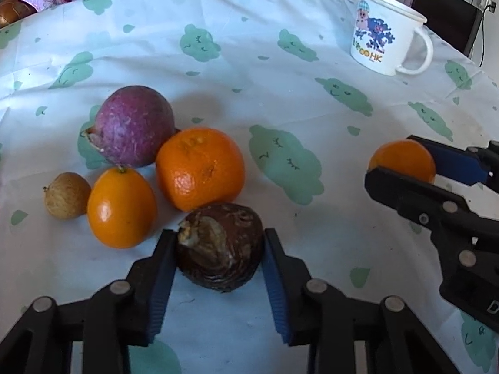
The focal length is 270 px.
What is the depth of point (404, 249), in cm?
12.7
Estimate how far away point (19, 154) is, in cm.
16.6
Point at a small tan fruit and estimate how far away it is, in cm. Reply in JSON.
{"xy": [67, 195], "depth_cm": 12.3}
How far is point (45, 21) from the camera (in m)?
0.243
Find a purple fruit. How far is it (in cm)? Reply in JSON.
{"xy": [132, 125], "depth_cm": 13.1}
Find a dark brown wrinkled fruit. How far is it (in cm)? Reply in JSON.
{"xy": [219, 252], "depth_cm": 10.0}
